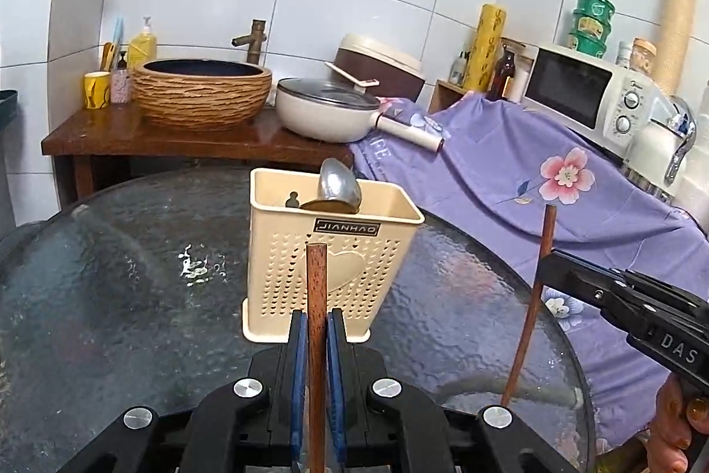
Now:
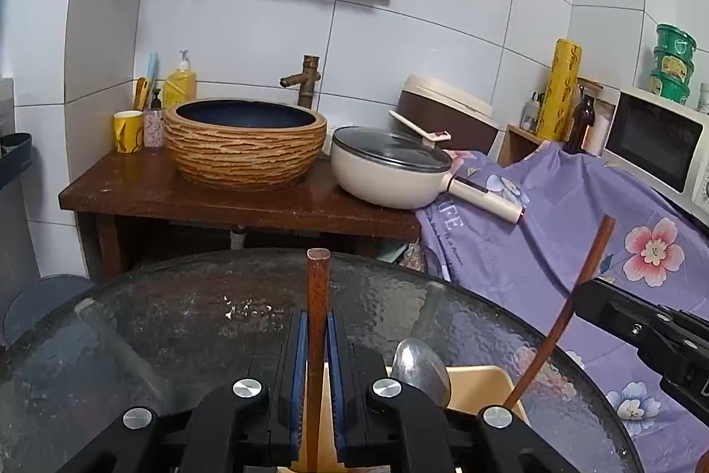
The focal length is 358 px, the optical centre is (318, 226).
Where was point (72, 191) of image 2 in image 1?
[53, 137]
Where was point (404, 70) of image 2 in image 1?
[341, 30]
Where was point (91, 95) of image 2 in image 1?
[68, 56]
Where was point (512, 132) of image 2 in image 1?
[441, 86]
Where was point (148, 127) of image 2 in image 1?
[115, 85]
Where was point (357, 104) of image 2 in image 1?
[298, 61]
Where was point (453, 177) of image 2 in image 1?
[381, 115]
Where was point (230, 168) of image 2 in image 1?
[192, 109]
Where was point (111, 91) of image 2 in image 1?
[83, 54]
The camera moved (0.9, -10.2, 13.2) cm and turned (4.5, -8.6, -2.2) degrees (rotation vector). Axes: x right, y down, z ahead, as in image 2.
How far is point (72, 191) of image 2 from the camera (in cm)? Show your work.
In image 1: (53, 137)
Lens distortion: too large to triangulate
Estimated depth ~ 63.4 cm
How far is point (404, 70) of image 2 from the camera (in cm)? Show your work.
In image 1: (341, 30)
Lens distortion: too large to triangulate
Estimated depth ~ 101.9 cm
